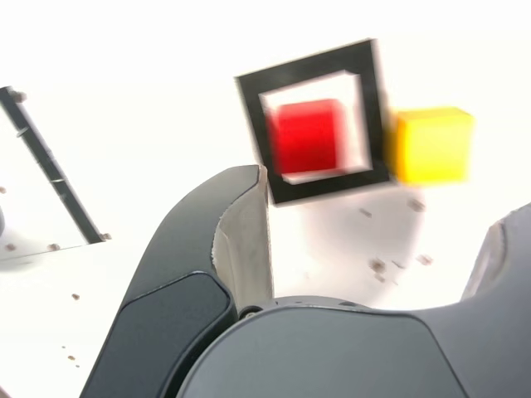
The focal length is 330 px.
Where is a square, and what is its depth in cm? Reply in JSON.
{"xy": [353, 58], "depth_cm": 20.9}
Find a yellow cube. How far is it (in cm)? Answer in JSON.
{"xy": [428, 143], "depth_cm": 18.9}
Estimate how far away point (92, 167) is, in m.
0.274
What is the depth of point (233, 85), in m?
0.227
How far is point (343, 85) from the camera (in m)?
0.218
